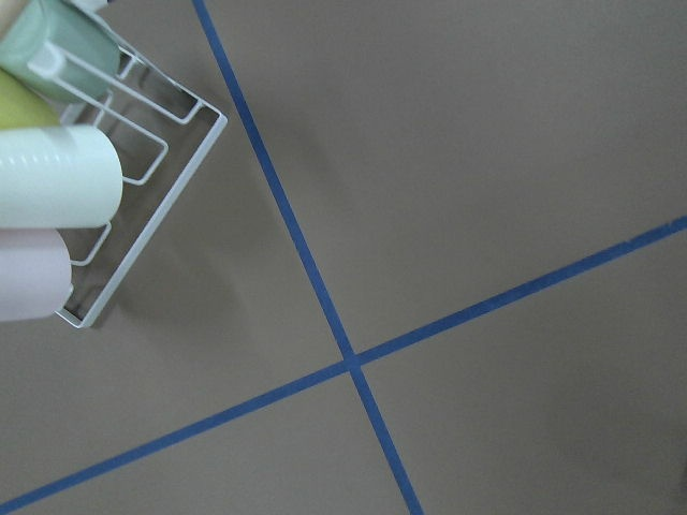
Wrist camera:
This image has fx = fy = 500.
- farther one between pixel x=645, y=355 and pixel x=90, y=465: pixel x=90, y=465
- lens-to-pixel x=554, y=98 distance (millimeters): 396
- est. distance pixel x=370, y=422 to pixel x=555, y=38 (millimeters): 342
